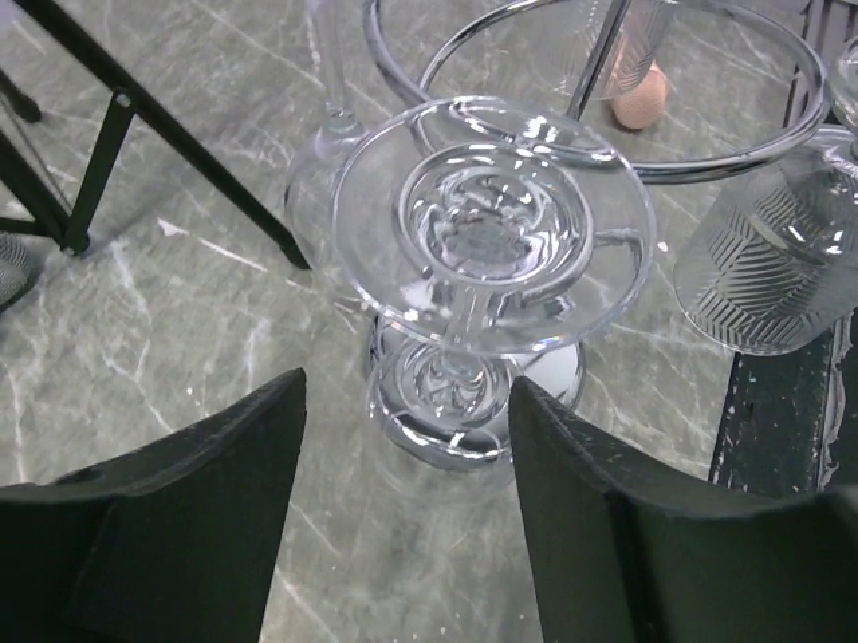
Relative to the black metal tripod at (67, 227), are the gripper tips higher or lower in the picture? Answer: lower
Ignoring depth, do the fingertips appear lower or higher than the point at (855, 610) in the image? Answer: higher
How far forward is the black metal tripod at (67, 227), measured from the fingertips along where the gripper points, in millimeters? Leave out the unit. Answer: 181
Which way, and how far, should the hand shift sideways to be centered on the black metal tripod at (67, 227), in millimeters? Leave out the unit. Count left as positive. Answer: 232
